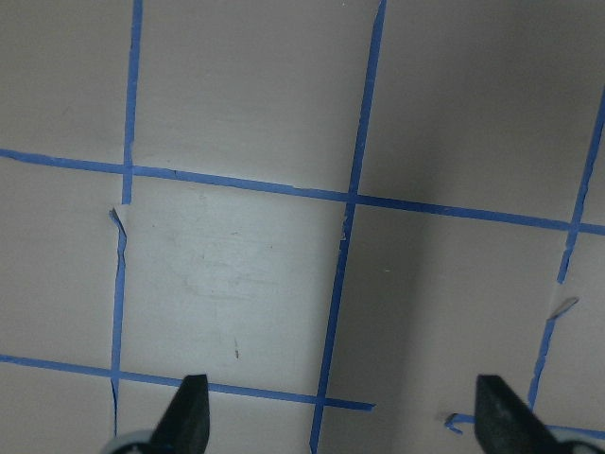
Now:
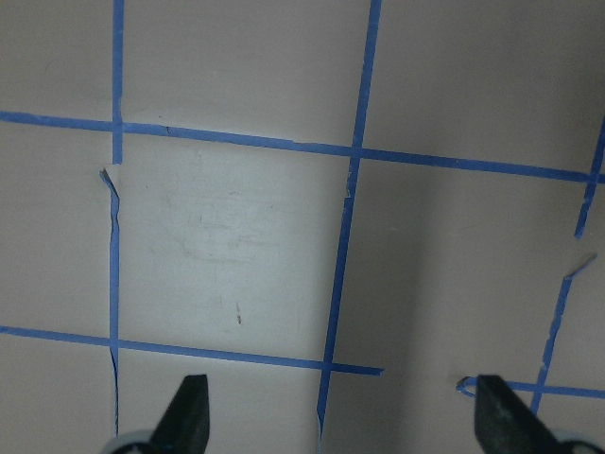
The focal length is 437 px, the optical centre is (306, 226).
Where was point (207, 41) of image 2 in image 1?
[215, 93]
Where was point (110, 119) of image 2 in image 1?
[121, 162]
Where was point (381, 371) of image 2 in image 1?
[373, 406]
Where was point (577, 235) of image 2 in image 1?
[559, 280]
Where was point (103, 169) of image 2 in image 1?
[112, 209]
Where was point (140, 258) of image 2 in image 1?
[144, 293]
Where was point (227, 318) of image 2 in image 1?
[225, 352]
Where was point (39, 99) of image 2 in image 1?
[54, 142]
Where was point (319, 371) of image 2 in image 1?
[312, 405]
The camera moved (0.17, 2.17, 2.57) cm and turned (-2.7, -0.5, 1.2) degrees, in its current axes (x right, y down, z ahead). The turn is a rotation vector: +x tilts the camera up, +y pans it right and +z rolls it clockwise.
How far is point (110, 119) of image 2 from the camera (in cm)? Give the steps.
Same point in image 1: (121, 162)
Lens distortion: small
Without the rotation = (121, 162) rotated by (2.7, 0.5, -1.2) degrees = (123, 145)
Shift in y = 145 − 119 = 26 px
Pixels from centre = 145 − 226 = -81 px
Depth = (focal length × move down − pixels from centre × move ahead) / shift = (437 × 2.17 − (-81) × 2.57) / 26 = (948.29 − (-208.17)) / 26 = 1156.46 / 26 = 44.5 cm
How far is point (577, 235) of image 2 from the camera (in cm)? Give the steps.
Same point in image 1: (559, 280)
Lens distortion: small
Without the rotation = (559, 280) rotated by (2.7, 0.5, -1.2) degrees = (564, 254)
Shift in y = 254 − 235 = 19 px
Pixels from centre = 254 − 226 = 28 px
Depth = (focal length × move down − pixels from centre × move ahead) / shift = (437 × 2.17 − 28 × 2.57) / 19 = (948.29 − 71.96) / 19 = 876.33 / 19 = 46.1 cm
